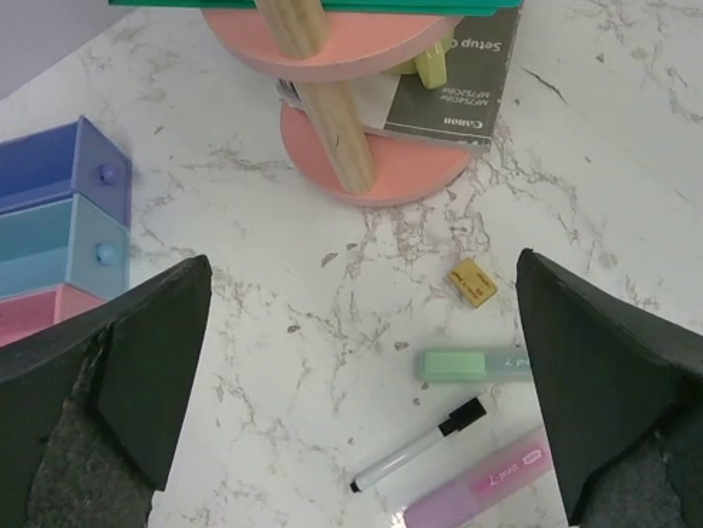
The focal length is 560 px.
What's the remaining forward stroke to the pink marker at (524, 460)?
Around 1.5 cm
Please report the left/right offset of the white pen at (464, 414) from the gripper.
6.8 cm to the right
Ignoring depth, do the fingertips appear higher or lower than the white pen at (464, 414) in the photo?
Higher
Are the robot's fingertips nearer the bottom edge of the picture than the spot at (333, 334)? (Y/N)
N
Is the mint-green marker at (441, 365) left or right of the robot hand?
Right
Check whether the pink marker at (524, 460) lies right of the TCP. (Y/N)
Y
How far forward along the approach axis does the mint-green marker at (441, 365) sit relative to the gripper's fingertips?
Around 7.5 cm
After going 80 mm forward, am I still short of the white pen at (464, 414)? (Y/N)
N
